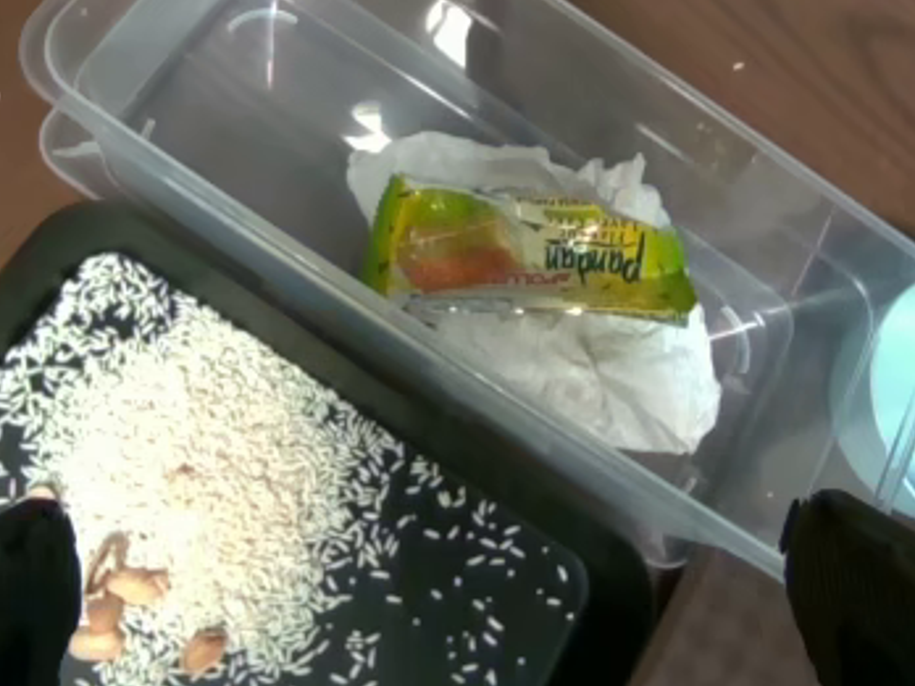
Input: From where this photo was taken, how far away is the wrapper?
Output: About 34.8 cm from the camera.
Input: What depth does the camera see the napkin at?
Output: 35.6 cm or so.
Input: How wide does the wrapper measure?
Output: Around 4.8 cm, I'd say.
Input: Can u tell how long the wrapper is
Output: I'd guess 13.0 cm.
